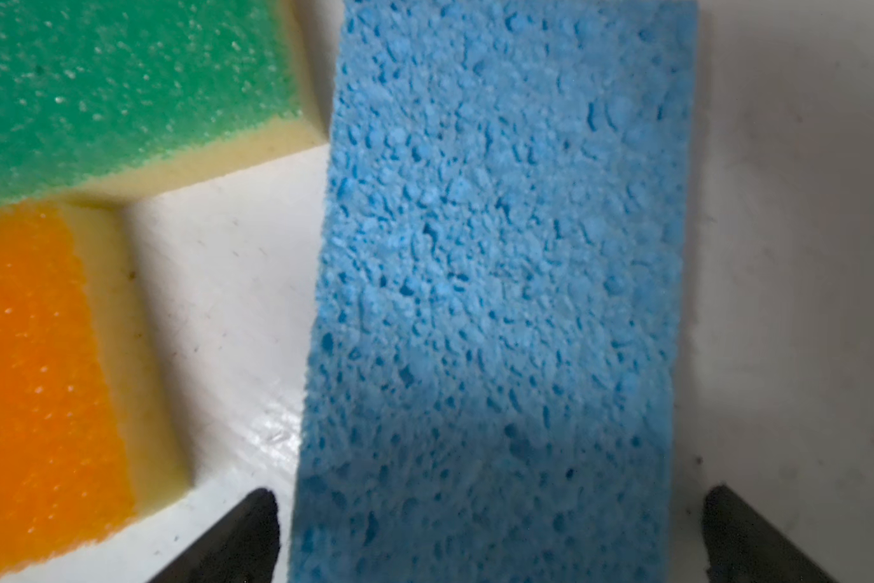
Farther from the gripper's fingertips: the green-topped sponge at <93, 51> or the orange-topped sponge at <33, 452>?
the green-topped sponge
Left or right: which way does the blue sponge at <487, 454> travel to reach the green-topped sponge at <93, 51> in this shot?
left
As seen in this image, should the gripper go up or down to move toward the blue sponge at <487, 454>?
up
